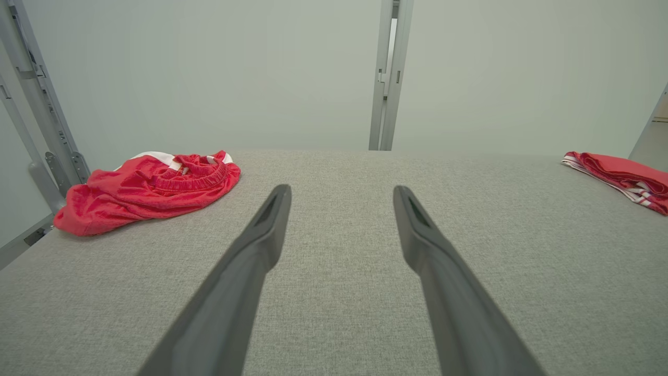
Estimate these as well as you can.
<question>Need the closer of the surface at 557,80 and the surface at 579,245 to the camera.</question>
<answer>the surface at 579,245</answer>
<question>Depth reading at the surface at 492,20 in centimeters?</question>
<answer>68.9 cm</answer>
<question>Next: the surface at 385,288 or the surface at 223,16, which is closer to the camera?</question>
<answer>the surface at 385,288</answer>
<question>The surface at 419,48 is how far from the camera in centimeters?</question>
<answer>72.0 cm</answer>
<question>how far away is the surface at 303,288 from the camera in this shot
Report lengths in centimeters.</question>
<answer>23.3 cm</answer>
